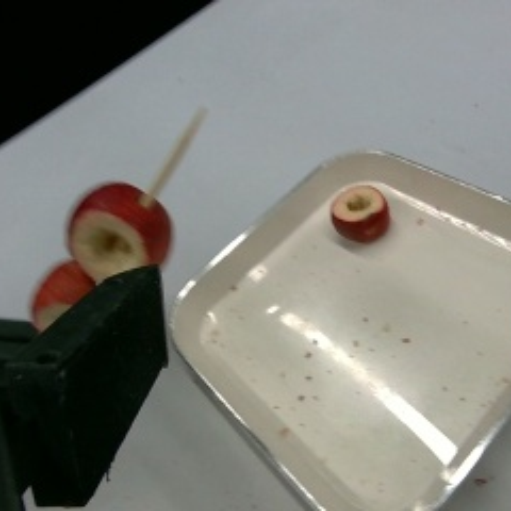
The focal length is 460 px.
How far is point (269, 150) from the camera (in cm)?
31.7
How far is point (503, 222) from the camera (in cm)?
21.4
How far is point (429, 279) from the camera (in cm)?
21.5
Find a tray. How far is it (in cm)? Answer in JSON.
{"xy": [354, 345], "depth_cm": 20.4}
